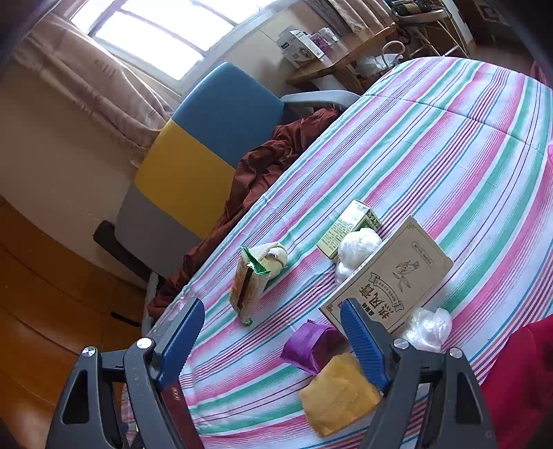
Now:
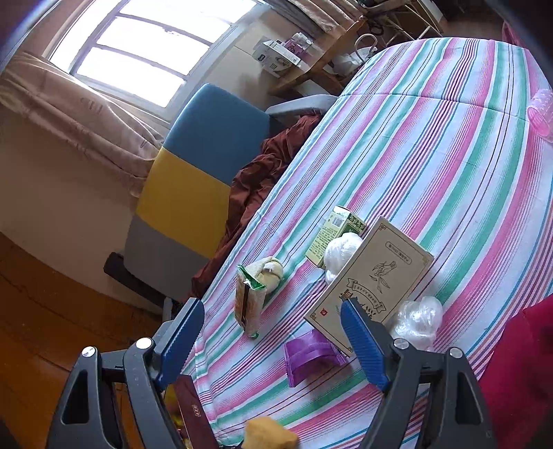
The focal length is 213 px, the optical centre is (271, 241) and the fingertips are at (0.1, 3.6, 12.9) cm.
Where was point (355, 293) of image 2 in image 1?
[376, 289]
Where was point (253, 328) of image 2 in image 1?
[248, 314]
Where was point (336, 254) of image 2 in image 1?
[353, 247]
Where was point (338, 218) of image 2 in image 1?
[357, 212]
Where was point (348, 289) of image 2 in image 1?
[369, 284]
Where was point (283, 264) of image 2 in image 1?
[287, 251]
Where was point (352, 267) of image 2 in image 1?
[376, 261]
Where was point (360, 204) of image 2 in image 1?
[376, 203]
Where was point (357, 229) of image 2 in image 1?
[372, 227]
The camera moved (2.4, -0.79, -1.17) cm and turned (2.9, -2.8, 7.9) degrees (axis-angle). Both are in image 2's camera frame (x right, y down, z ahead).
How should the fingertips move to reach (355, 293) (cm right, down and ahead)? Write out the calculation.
Match in image 1: (376, 289)
Lens distortion: too large to triangulate
Estimated depth ≈ 13.8 cm
Right of the camera ≈ 5.9 cm
Down from the camera ≈ 3.6 cm
From the fingertips = (right, down, depth) - fingertips = (5.9, 3.6, 13.8) - (0.1, 3.6, 12.9) = (5.8, 0.0, 0.9) cm
If I closed now, would that point be between the fingertips? no
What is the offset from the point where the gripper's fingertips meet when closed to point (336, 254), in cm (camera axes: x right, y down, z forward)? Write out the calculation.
Match in image 1: (353, 247)
Lens distortion: too large to triangulate
Estimated depth ≈ 19.4 cm
Right of the camera = (x - centre x) × depth / focal length = (336 - 271) × 19.4 / 213 = 5.9 cm
Down from the camera = (y - centre y) × depth / focal length = (254 - 241) × 19.4 / 213 = 1.2 cm
From the fingertips = (right, down, depth) - fingertips = (5.9, 1.2, 19.4) - (0.1, 3.6, 12.9) = (5.8, -2.4, 6.5) cm
If I closed now, would that point be between the fingertips? no
